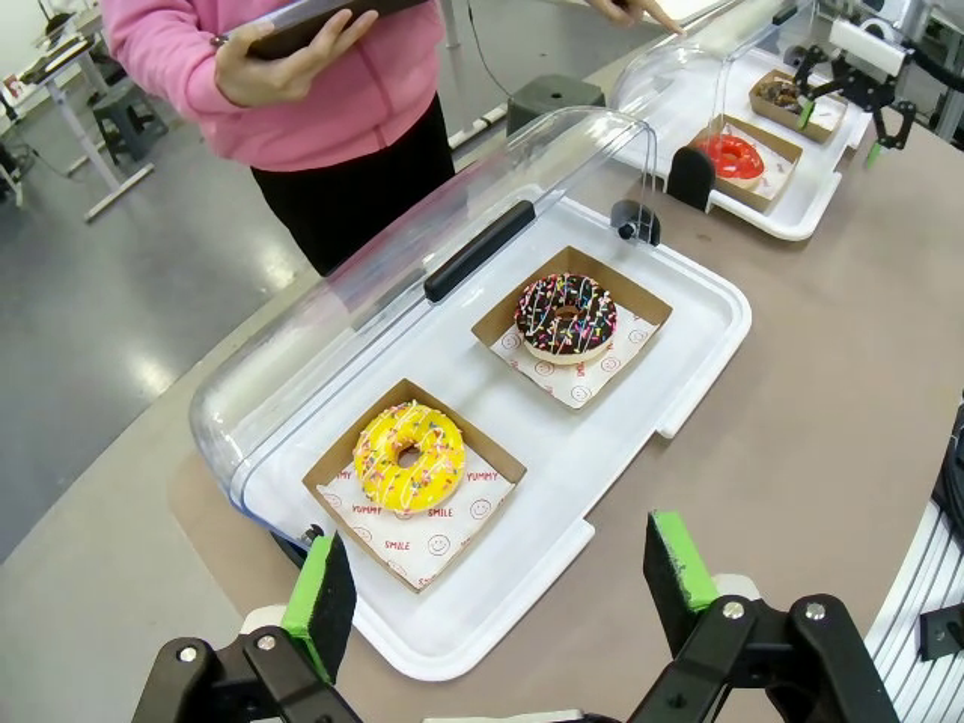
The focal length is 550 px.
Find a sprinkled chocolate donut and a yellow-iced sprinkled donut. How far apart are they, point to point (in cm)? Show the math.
Sprinkled chocolate donut: pixel (564, 312), depth ≈ 48.6 cm
Yellow-iced sprinkled donut: pixel (416, 488), depth ≈ 42.2 cm
Gap in the image plane ≈ 19.2 cm
Depth gap = 48.6 - 42.2 = 6.4 cm
Distance = √(gap in the image plane² + depth gap²) = √(19.2² + 6.4²) = 20.2 cm
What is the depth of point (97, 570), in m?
1.308
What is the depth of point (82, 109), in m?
3.200
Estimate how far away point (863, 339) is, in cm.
47.9
